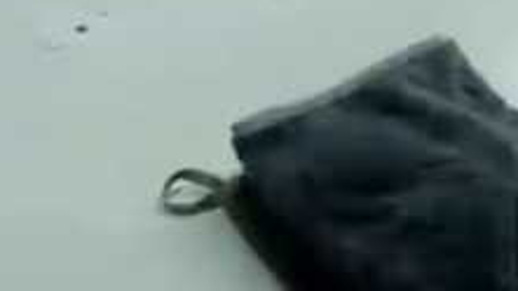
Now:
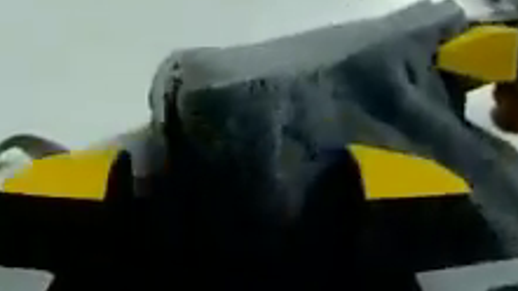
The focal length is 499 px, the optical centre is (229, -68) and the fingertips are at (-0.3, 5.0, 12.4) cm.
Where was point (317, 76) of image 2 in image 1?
[336, 104]
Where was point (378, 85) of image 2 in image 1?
[383, 96]
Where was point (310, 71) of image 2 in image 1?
[332, 102]
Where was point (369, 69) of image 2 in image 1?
[375, 89]
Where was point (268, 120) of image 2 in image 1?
[304, 140]
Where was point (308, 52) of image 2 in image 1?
[340, 80]
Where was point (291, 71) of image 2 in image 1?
[324, 104]
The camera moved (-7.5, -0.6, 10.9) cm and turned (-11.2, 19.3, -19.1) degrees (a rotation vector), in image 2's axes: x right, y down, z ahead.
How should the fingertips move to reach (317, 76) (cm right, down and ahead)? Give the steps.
In image 1: (336, 104)
Lens distortion: large, but it has little effect on this depth
Corrected for the turn = (336, 104) rotated by (11.2, -19.3, 19.1) degrees = (124, -2)
Parallax in x = 124 − 317 = -193 px
Pixels from centre = 124 − 229 = -105 px
Depth = (focal length × move right − pixels from centre × move ahead) / parallax = (499 × (-7.5) − (-105) × 10.9) / (-193) = (-3742.5 − (-1144.5)) / (-193) = -2598 / (-193) = 13.5 cm
Right of the camera ≈ 2.5 cm
Down from the camera ≈ 4.1 cm
From the fingertips = (right, down, depth) − fingertips = (2.5, 4.1, 13.5) − (-0.3, 5.0, 12.4) = (2.8, -0.9, 1.1) cm
Between the fingers? maybe
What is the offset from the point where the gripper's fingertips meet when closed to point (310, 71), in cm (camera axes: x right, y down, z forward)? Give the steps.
In image 1: (332, 102)
Lens distortion: large, but it has little effect on this depth
Corrected for the turn = (332, 102) rotated by (11.2, -19.3, 19.1) degrees = (121, -4)
Parallax in x = 121 − 310 = -189 px
Pixels from centre = 121 − 229 = -108 px
Depth = (focal length × move right − pixels from centre × move ahead) / parallax = (499 × (-7.5) − (-108) × 10.9) / (-189) = (-3742.5 − (-1177.2)) / (-189) = -2565.3 / (-189) = 13.6 cm
Right of the camera ≈ 2.3 cm
Down from the camera ≈ 3.9 cm
From the fingertips = (right, down, depth) − fingertips = (2.3, 3.9, 13.6) − (-0.3, 5.0, 12.4) = (2.6, -1.1, 1.2) cm
Between the fingers? maybe
